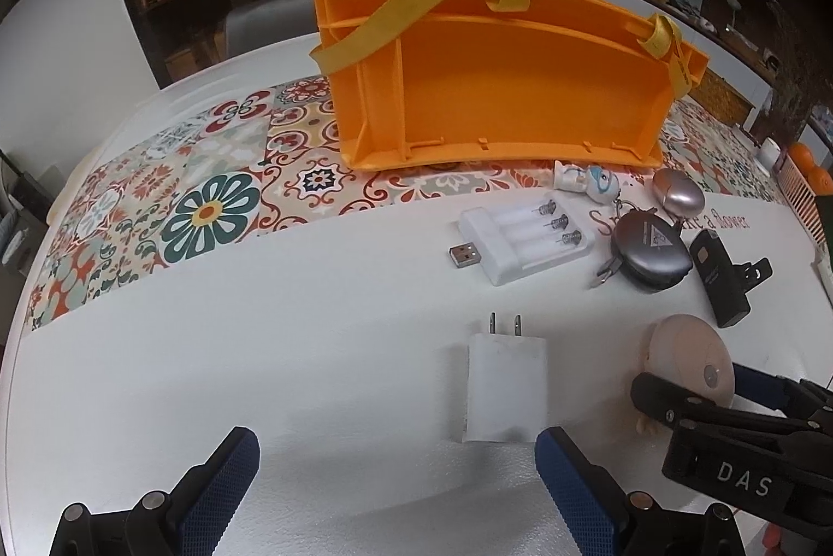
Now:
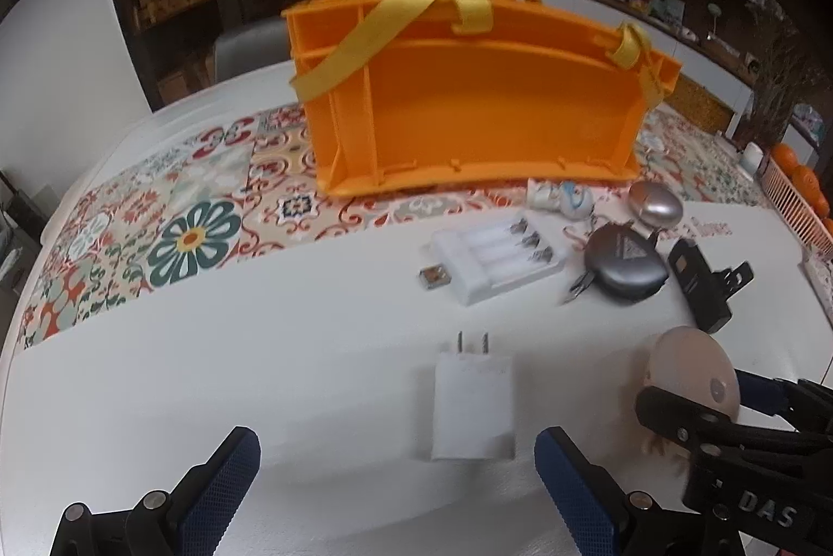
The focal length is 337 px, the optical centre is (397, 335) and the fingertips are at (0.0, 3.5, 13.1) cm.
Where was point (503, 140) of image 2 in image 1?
[531, 120]
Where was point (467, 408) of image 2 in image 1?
[502, 391]
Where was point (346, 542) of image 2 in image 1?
[371, 524]
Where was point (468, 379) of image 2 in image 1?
[503, 362]
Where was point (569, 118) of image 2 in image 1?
[597, 103]
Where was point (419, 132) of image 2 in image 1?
[448, 108]
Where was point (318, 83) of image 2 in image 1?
[346, 55]
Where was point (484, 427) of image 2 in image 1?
[517, 411]
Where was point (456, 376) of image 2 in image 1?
[491, 359]
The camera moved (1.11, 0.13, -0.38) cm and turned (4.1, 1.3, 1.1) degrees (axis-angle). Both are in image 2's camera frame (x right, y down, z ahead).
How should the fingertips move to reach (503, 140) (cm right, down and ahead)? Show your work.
Same point in image 1: (531, 120)
Lens distortion: too large to triangulate
Estimated depth ≈ 20.9 cm
Right of the camera ≈ 7.9 cm
Down from the camera ≈ -14.4 cm
From the fingertips = (right, down, depth) - fingertips = (7.9, -14.4, 20.9) - (0.0, 3.5, 13.1) = (7.9, -17.9, 7.8) cm
Between the fingers? no
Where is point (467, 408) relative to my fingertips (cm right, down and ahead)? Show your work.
Same point in image 1: (502, 391)
Lens distortion: too large to triangulate
Estimated depth ≈ 13.5 cm
Right of the camera = (x - centre x) · depth / focal length = (467 - 397) · 13.5 / 337 = 2.8 cm
Down from the camera = (y - centre y) · depth / focal length = (408 - 335) · 13.5 / 337 = 2.9 cm
From the fingertips = (right, down, depth) - fingertips = (2.8, 2.9, 13.5) - (0.0, 3.5, 13.1) = (2.8, -0.6, 0.4) cm
Between the fingers? maybe
